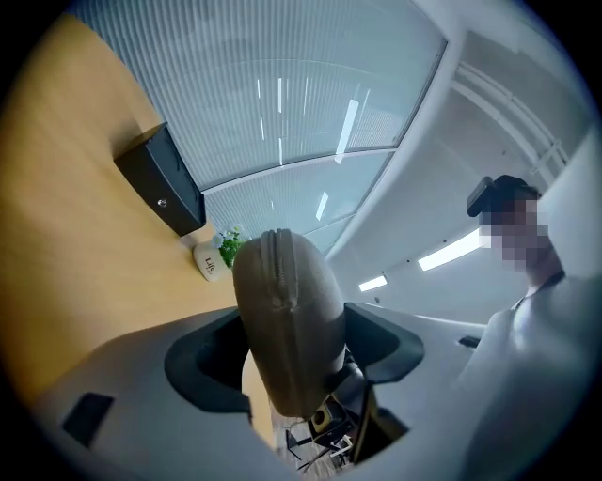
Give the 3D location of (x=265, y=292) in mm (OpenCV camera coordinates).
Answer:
(-21, 34, 82)

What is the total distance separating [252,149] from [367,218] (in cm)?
246.1

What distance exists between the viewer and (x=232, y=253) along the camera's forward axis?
0.375m

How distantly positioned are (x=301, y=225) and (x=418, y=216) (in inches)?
84.36

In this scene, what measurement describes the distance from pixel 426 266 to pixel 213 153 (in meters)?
2.565

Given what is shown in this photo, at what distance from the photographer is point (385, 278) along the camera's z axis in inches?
103.42

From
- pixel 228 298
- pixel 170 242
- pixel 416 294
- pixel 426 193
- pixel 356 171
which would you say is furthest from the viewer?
pixel 416 294

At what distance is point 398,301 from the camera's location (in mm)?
3267

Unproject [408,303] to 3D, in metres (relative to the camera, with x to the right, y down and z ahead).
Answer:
(2.789, 1.715, 2.937)

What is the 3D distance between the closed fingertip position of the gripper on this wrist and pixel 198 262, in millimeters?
381

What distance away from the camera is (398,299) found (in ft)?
10.682

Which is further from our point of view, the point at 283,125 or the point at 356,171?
the point at 356,171

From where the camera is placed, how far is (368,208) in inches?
81.49

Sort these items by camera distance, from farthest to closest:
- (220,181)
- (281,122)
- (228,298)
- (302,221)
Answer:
(302,221) → (220,181) → (281,122) → (228,298)

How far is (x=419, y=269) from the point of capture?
243.9cm

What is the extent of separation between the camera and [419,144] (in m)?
1.127

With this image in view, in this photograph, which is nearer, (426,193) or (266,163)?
(266,163)

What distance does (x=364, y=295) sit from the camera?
14.051ft

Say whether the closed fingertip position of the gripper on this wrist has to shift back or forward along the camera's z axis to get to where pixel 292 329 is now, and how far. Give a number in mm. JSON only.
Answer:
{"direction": "back", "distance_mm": 32}

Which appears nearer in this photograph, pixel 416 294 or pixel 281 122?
pixel 281 122

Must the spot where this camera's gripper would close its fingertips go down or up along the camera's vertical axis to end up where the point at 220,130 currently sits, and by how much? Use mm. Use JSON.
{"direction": "up", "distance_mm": 515}

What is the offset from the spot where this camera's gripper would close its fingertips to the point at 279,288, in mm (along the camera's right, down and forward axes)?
(-20, -23, -29)

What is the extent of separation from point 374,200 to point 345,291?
12.433 feet

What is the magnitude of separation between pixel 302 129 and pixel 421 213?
8.208 feet

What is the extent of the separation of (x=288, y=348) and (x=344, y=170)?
4.069 feet

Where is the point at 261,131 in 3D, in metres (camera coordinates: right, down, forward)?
(-0.180, -0.504, 0.567)

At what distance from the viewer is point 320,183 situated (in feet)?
3.608
